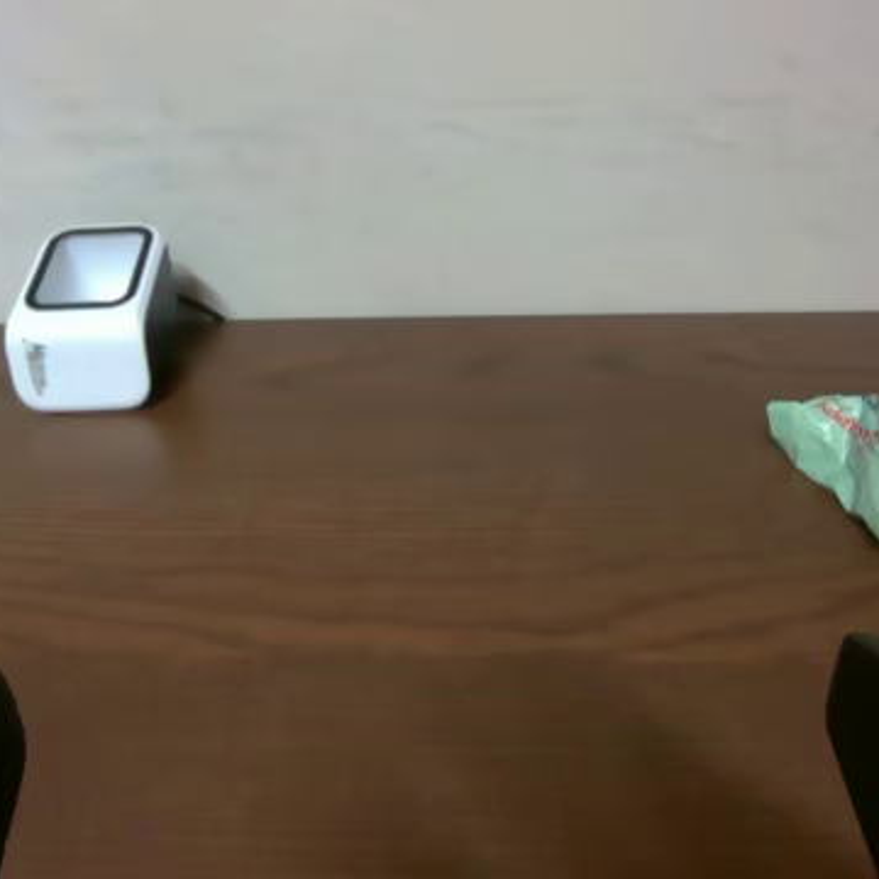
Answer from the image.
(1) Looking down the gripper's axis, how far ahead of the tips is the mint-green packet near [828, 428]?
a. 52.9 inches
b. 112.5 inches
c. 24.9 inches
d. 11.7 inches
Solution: d
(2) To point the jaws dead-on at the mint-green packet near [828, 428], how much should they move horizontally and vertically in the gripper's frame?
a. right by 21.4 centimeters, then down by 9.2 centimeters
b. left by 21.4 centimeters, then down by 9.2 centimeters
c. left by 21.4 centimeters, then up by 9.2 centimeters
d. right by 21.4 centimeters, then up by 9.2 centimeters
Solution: a
